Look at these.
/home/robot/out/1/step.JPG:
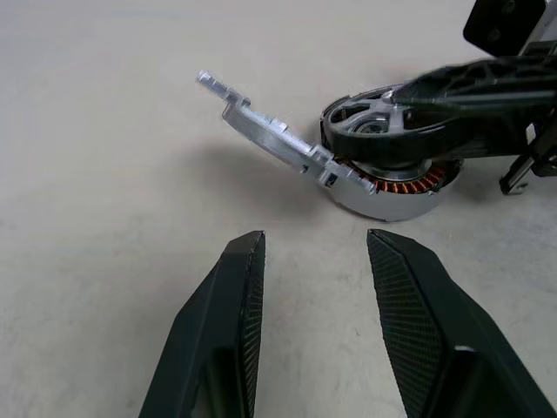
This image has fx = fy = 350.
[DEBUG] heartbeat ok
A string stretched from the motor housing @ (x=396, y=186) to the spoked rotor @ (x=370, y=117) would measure four centimetres.
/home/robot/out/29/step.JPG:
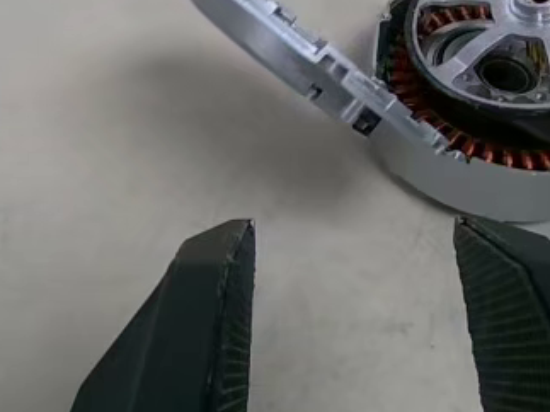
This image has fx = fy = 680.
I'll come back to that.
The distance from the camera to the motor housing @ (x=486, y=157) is seventeen centimetres.
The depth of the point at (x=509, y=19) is eighteen centimetres.
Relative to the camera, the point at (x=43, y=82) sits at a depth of twenty-one centimetres.
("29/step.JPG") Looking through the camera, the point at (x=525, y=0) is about eighteen centimetres away.
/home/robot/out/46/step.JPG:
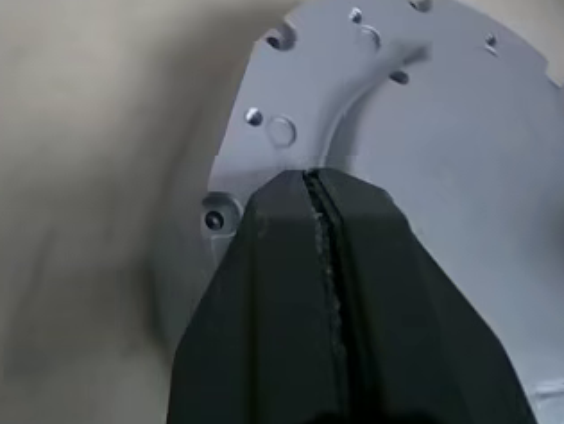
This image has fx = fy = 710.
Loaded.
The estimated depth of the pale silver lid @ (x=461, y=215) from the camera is thirteen centimetres.
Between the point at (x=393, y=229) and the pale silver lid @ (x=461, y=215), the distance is five centimetres.
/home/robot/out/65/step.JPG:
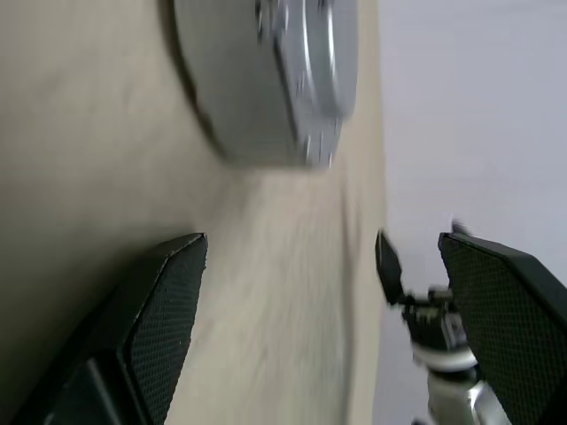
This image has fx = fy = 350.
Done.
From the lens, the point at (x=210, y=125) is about eleven centimetres away.
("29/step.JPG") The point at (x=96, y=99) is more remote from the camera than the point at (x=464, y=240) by eleven centimetres.
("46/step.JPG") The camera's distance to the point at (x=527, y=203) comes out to fourteen centimetres.
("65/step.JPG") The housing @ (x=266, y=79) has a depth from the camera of eight centimetres.
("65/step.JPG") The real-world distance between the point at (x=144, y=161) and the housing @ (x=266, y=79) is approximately three centimetres.
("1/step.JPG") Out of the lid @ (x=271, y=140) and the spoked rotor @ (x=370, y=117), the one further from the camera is the spoked rotor.
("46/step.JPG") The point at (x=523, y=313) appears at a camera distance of thirteen centimetres.
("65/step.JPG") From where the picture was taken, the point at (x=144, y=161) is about eight centimetres away.
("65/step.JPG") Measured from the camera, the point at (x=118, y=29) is seven centimetres away.
